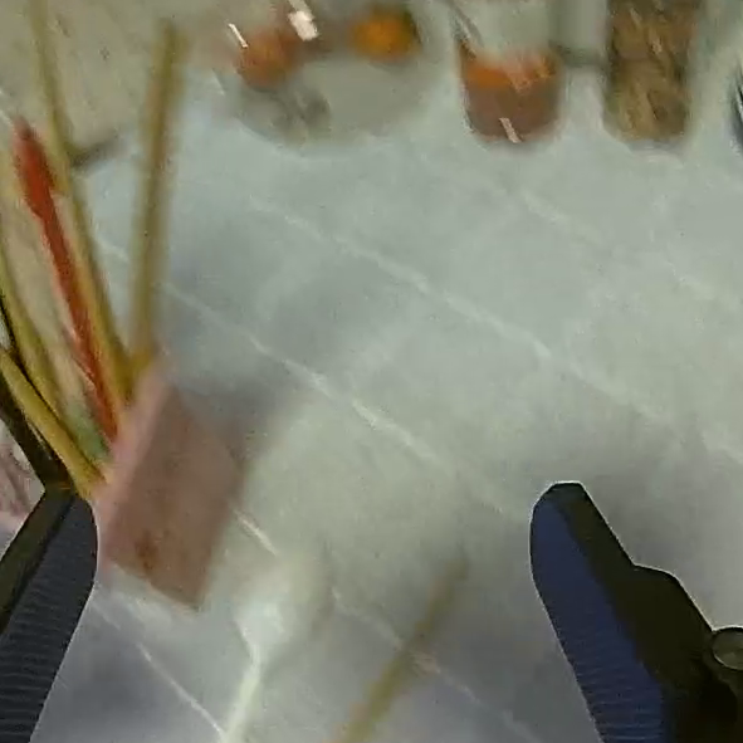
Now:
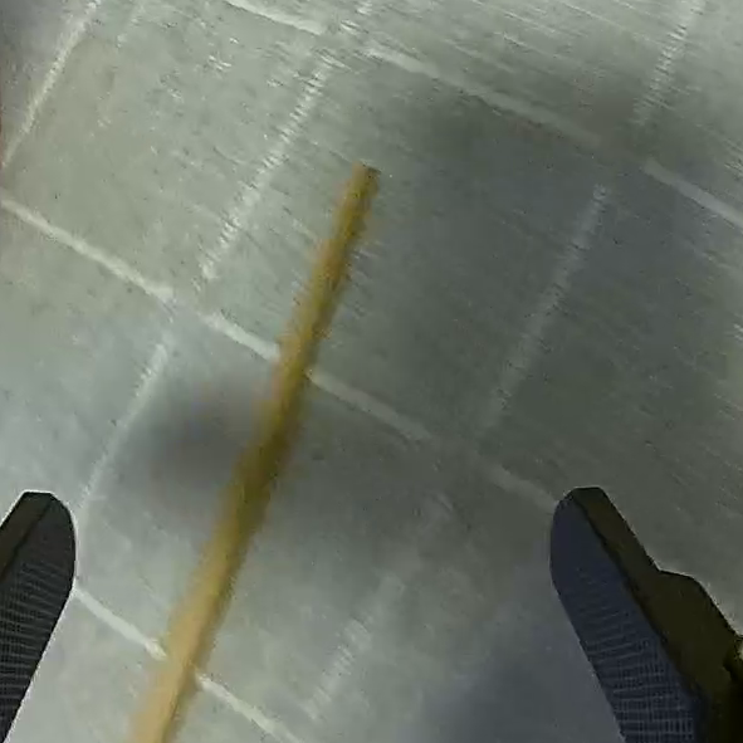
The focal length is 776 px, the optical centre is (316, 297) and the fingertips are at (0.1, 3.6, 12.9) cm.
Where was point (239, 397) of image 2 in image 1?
[372, 660]
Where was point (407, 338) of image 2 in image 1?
[477, 645]
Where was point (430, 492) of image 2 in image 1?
[469, 724]
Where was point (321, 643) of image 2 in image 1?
out of view
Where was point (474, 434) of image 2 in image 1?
[505, 700]
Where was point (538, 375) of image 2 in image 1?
[550, 666]
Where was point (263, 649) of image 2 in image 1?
out of view
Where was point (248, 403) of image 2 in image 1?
[377, 663]
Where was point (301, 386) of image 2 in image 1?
[409, 660]
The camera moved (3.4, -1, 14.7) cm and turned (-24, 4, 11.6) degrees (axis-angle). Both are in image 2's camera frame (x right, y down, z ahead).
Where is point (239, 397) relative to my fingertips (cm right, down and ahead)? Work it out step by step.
Match in image 1: (372, 660)
Lens distortion: too large to triangulate
Depth ≈ 16.8 cm
Right of the camera = (x - centre x) * depth / focal length = (239 - 316) * 16.8 / 776 = -1.7 cm
Down from the camera = (y - centre y) * depth / focal length = (397 - 297) * 16.8 / 776 = 2.2 cm
Offset = (right, down, depth) - fingertips = (-1.7, 2.2, 16.8) - (0.1, 3.6, 12.9) = (-1.8, -1.4, 3.9) cm
Is that point where the fingertips would close? no
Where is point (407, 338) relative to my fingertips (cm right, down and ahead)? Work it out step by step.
Match in image 1: (477, 645)
Lens distortion: too large to triangulate
Depth ≈ 16.1 cm
Right of the camera = (x - centre x) * depth / focal length = (407 - 316) * 16.1 / 776 = 1.9 cm
Down from the camera = (y - centre y) * depth / focal length = (338 - 297) * 16.1 / 776 = 0.9 cm
Offset = (right, down, depth) - fingertips = (1.9, 0.9, 16.1) - (0.1, 3.6, 12.9) = (1.8, -2.7, 3.2) cm
Is that point where the fingertips would close? no
